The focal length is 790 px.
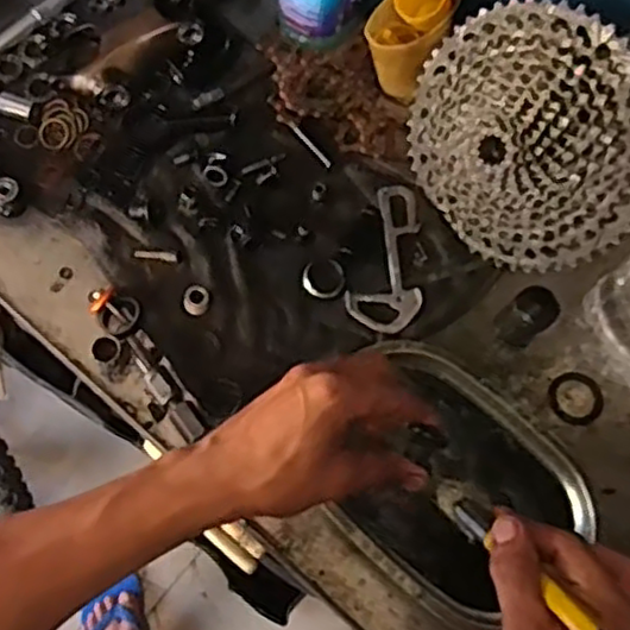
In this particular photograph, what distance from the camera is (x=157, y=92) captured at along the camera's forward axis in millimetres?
691

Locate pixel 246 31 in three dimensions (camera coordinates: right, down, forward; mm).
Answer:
(-63, -259, 709)

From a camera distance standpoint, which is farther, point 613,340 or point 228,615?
point 228,615

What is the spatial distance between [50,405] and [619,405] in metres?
1.064

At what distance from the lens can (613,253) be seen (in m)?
0.593

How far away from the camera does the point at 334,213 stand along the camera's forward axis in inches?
26.04

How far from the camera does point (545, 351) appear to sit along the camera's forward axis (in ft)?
2.136

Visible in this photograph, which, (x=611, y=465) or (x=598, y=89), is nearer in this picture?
(x=598, y=89)

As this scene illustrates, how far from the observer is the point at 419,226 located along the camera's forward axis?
662 mm

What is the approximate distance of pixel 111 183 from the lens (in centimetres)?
65.9

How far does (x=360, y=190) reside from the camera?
0.665 metres

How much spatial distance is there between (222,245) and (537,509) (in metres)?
0.311

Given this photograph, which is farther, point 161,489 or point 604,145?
point 604,145

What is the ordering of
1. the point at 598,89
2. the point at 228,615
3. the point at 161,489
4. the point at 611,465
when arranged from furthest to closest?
the point at 228,615 → the point at 611,465 → the point at 598,89 → the point at 161,489

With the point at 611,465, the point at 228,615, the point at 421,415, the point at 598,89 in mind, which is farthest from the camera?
the point at 228,615

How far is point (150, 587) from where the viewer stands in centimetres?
135.4

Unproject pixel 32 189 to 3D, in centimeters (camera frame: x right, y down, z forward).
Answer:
(-23.4, -10.4, 63.3)

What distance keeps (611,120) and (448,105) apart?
124 mm

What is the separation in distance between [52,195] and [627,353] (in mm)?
478

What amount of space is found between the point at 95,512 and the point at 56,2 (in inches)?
19.69

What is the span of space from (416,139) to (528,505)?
299mm

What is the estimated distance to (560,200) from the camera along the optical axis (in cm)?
58.6

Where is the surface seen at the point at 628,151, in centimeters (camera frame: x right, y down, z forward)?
(21.0, -11.2, 55.4)
